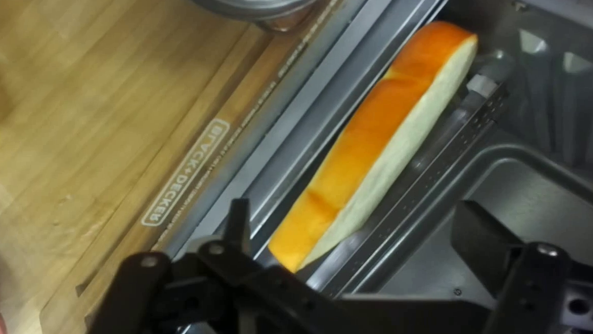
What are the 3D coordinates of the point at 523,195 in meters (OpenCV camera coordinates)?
(0.208, 0.026, 0.351)

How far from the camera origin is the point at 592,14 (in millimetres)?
135

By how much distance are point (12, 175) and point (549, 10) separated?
0.254 meters

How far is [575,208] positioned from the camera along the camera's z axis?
32.9 centimetres

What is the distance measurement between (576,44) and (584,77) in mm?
27

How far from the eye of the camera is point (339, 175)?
179mm

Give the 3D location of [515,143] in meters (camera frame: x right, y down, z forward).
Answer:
(0.198, -0.021, 0.347)

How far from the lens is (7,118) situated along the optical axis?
173mm

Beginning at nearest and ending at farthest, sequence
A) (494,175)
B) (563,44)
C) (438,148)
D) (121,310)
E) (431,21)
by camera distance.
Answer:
(121,310), (563,44), (431,21), (438,148), (494,175)

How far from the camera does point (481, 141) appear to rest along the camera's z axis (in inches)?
14.05

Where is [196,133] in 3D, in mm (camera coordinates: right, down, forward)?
(-65, -22, 241)

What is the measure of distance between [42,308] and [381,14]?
0.951 feet

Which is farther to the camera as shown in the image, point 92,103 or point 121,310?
point 92,103

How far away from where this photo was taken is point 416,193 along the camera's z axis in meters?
0.281

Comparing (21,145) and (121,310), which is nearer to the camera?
(121,310)

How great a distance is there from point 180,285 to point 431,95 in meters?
0.141

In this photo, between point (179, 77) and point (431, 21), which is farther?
point (179, 77)

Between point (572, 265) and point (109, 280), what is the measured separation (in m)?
0.259

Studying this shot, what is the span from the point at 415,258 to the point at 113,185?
303 millimetres

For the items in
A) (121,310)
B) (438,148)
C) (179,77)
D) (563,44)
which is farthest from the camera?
(438,148)

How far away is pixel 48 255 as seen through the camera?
0.234 metres

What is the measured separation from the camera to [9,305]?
0.789 ft

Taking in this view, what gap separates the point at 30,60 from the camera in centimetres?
16.4
